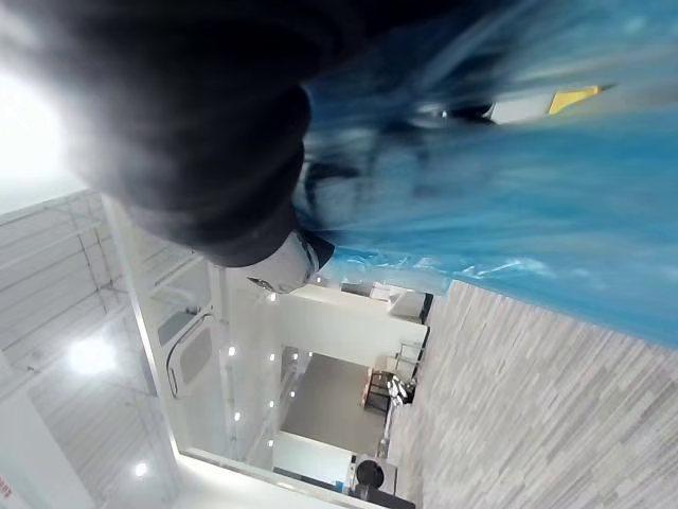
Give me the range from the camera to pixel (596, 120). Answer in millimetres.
It's roughly 105 mm from the lens.
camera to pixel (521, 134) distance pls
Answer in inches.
It's about 4.7 in away.
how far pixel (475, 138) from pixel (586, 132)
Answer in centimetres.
roughly 3.5 cm
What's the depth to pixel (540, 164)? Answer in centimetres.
It's roughly 12.0 cm from the lens.
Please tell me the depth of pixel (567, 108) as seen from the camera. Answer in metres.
0.089 m, roughly.
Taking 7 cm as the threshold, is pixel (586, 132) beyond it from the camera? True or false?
True
